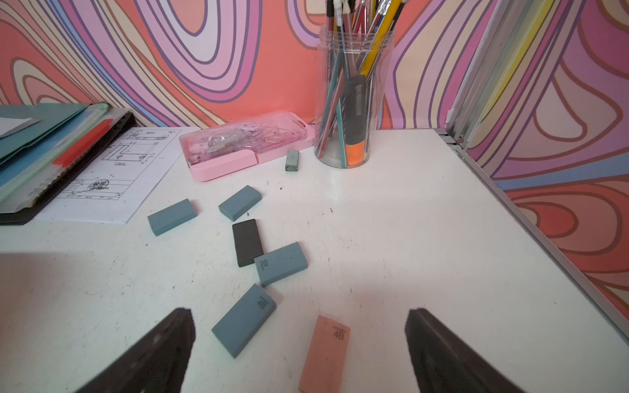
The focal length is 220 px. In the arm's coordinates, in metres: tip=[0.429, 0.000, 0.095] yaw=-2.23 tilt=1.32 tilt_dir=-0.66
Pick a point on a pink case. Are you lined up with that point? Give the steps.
Pink case: at (221, 149)
Going straight down, the gripper lands at: (303, 374)
Error right in the picture ≈ -0.127 m
Error up in the picture ≈ 0.252 m
Picture right, in the arm's axes = (cos(yaw), sin(yaw)) = (cos(-2.23), sin(-2.23)) = (-0.612, -0.790)
Picture up, in the arm's axes = (-sin(yaw), cos(yaw)) = (0.790, -0.612)
Move = error right × picture right + error up × picture up = -0.127 × (-0.612, -0.790) + 0.252 × (0.790, -0.612) = (0.277, -0.054) m
Target = tip + move = (0.429, 0.000) + (0.277, -0.054) = (0.706, -0.054) m
Distance to move = √(0.277² + (-0.054)²) = 0.282 m
Lined up (within 0.02 m)? 0.282 ≥ 0.02, so no
